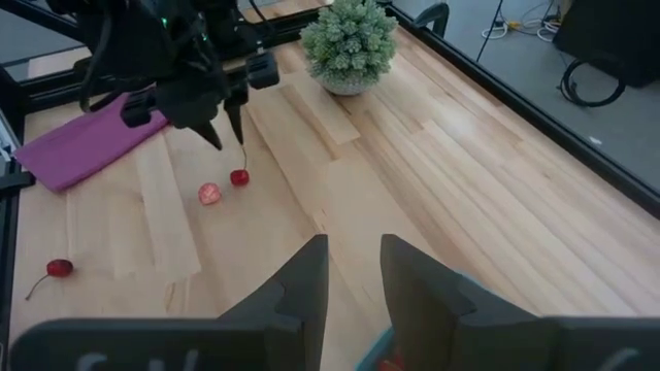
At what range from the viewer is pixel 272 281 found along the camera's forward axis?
0.238ft

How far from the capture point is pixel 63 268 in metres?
0.370

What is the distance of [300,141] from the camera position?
51.0 cm

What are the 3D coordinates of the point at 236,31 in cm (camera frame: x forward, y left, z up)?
(63.3, 17.3, 29.6)

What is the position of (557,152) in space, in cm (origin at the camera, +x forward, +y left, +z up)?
(49.5, -34.1, 5.3)

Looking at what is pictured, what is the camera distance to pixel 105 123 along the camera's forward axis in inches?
20.69

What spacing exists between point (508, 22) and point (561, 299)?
8.753 feet

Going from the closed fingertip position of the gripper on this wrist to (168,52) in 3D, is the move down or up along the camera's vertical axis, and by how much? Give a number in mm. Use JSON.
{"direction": "up", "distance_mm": 128}

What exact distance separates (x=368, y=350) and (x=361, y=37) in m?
0.399

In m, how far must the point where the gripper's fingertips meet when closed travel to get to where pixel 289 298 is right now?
0.048

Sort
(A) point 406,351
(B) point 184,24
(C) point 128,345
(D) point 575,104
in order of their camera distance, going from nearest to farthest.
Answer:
(C) point 128,345, (A) point 406,351, (B) point 184,24, (D) point 575,104

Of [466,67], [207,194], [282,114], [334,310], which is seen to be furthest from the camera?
[466,67]

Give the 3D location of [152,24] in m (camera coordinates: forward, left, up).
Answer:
(0.251, 0.133, 0.123)

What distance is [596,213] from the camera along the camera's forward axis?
427mm

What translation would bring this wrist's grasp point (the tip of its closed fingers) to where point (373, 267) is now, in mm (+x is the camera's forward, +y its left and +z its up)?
(276, -42, -73)

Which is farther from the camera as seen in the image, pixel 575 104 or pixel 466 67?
pixel 575 104

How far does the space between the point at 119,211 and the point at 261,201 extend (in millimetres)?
185

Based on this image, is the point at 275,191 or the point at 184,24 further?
the point at 275,191

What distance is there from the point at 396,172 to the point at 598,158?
285 mm

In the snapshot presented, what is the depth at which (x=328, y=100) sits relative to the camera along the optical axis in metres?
0.569

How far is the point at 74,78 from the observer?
585mm

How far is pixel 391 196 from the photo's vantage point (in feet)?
1.465

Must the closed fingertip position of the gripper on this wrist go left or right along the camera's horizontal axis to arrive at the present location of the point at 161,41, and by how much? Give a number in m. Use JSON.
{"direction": "left", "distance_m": 0.141}

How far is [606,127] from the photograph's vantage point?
5.790 feet

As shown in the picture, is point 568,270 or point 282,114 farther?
point 282,114

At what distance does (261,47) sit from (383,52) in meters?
0.285

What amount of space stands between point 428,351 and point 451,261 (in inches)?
13.57
